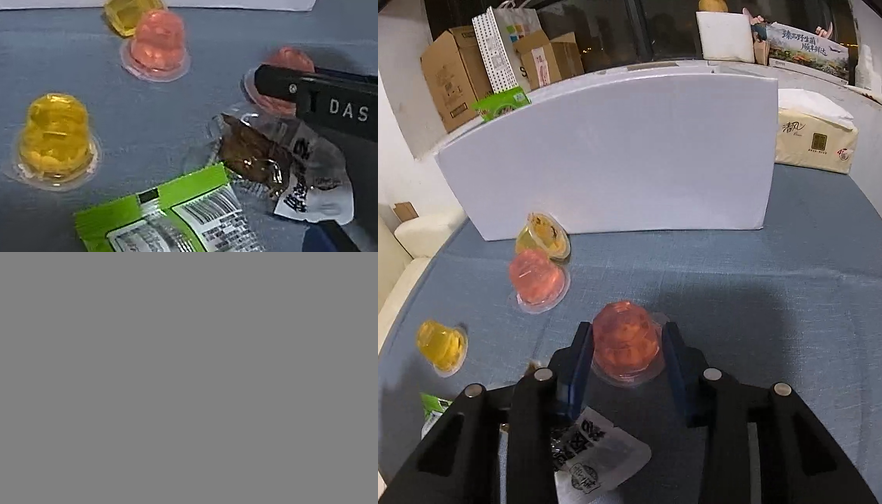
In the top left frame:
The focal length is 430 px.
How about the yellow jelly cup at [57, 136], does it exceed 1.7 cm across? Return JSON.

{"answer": true}

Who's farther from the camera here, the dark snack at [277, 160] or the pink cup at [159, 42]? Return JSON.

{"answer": "pink cup"}

